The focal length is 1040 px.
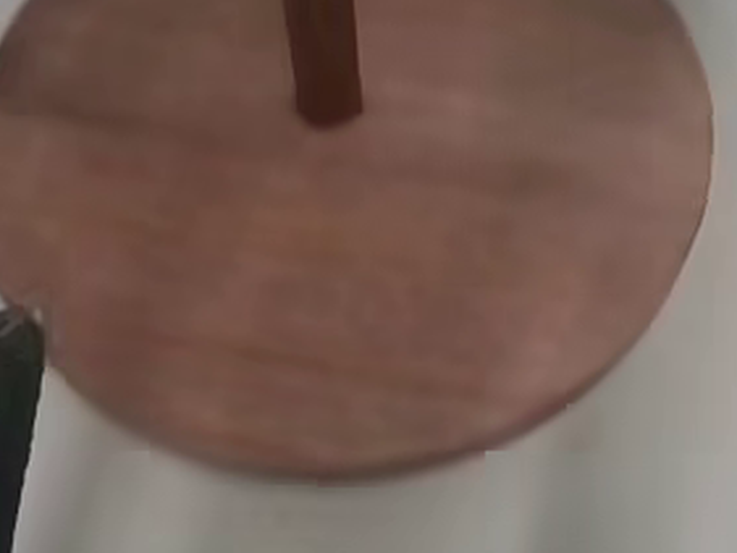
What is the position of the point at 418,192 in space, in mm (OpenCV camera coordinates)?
(9, -15, 188)

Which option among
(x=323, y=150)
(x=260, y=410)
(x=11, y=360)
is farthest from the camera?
(x=323, y=150)

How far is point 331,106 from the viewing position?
190mm

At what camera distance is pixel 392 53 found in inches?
8.00

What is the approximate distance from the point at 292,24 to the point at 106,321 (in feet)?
0.198

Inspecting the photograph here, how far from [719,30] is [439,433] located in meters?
0.108

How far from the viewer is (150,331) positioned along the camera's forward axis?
7.00 inches

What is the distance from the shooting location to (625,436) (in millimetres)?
176

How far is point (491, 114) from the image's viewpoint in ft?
0.642

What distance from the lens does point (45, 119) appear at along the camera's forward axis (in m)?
0.199

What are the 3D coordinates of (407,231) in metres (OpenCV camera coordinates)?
(0.007, -0.008, 0.185)

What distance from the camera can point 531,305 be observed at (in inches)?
6.98

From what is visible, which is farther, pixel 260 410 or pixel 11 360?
pixel 260 410

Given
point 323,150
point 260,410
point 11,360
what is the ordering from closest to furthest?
1. point 11,360
2. point 260,410
3. point 323,150

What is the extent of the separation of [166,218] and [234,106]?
2.7 cm

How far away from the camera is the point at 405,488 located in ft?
0.567

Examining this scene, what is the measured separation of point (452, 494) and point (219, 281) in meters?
0.054

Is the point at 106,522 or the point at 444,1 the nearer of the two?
the point at 106,522

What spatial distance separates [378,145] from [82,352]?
0.066m

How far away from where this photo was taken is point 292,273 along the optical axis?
0.182 m

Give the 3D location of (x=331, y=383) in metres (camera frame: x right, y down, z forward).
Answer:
(-0.006, 0.018, 0.172)

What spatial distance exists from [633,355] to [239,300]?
0.069m
